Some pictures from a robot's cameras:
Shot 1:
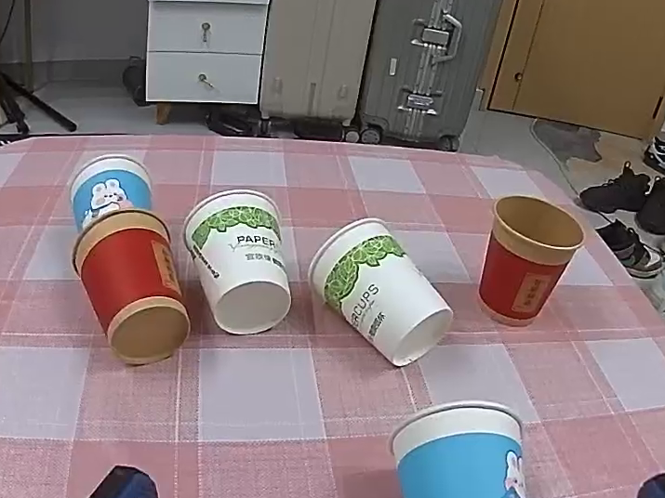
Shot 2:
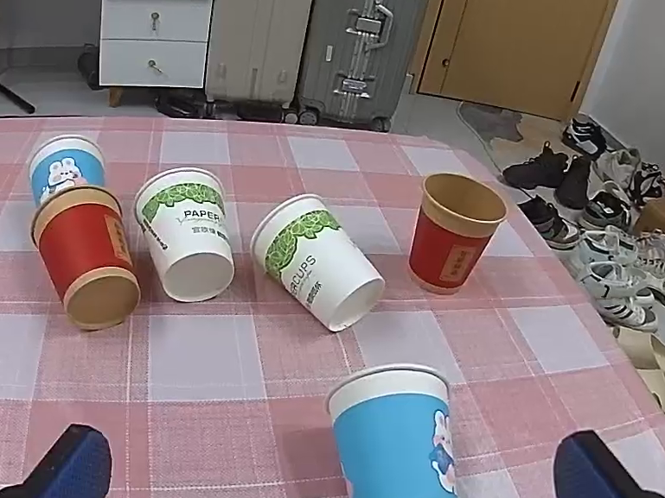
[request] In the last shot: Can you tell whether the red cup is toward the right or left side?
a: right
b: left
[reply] a
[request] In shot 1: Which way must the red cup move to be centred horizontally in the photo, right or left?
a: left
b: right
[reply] a
